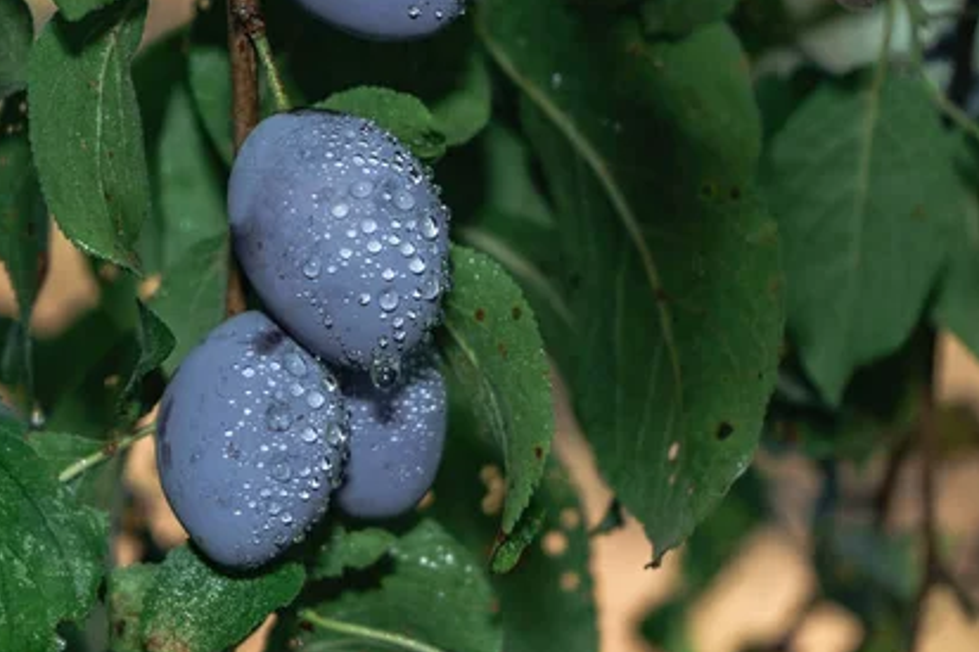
What's the z-distance of the plum cluster near (314, 344) from the camera? Report lengths in cm. Leave out the unit.

38

Of the two, the blue plum near (340, 238) and the green leaf near (645, 226), which one is farther back?

green leaf

The green leaf near (645, 226) to the plum cluster near (314, 344), how far? Report lengths in cm. Leave out the unit.

11

Estimate the distance between the camera and pixel (837, 122). Report lengths in cm. Leave out the unit.

54

Depth of pixel (878, 233) from the viewer? Report lengths in cm. Leave out the unit.

53

